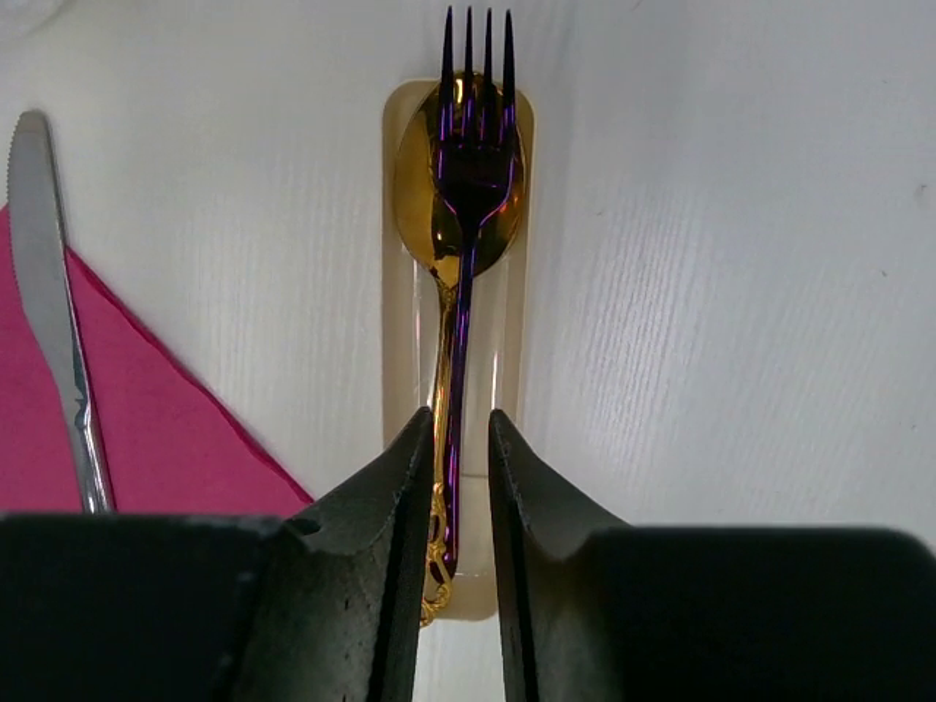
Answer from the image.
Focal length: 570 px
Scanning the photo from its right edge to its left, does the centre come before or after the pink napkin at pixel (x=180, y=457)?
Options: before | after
before
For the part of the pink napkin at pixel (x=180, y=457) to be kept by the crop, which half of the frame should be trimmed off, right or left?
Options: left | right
right
